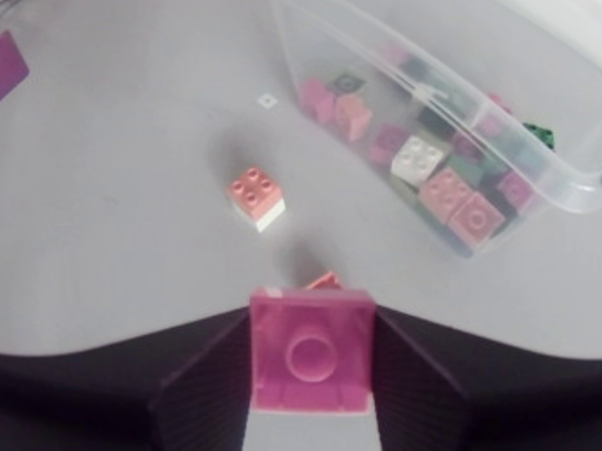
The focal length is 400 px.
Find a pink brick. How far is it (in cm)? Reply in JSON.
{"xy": [311, 351], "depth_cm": 9.6}
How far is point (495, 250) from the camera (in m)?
0.32
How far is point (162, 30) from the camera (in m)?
0.48
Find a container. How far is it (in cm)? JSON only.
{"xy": [474, 6], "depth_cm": 30.1}
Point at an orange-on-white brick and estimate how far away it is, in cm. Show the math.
Position in the image: (255, 195)
Opposite edges: (237, 177), (276, 216)
Size in pixels = √((276 − 237)² + (216 − 177)²) = 55 px
Actual size ≈ 4.6 cm
Distance = focal length × actual size / size in pixels = 400 × 4.6 / 55 = 33.5 cm
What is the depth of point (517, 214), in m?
0.21
